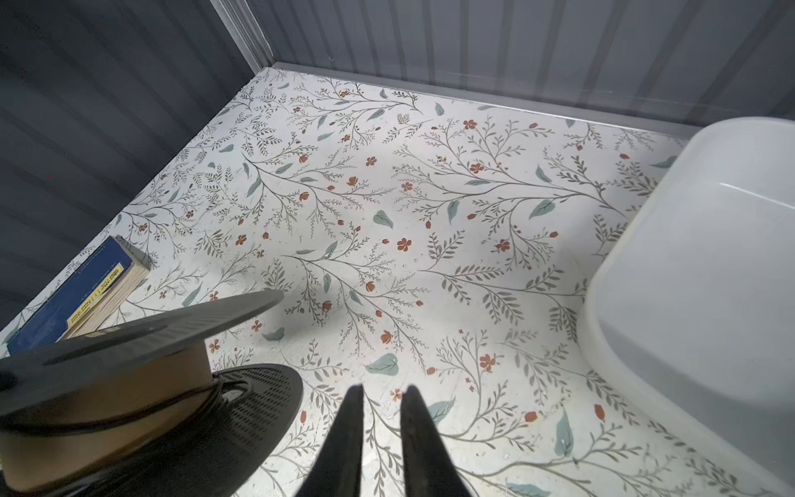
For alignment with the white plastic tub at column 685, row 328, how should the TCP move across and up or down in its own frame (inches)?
9.7 inches right, 2.8 inches down
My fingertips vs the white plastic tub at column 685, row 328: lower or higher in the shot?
lower
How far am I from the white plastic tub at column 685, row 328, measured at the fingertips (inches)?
10.9 inches
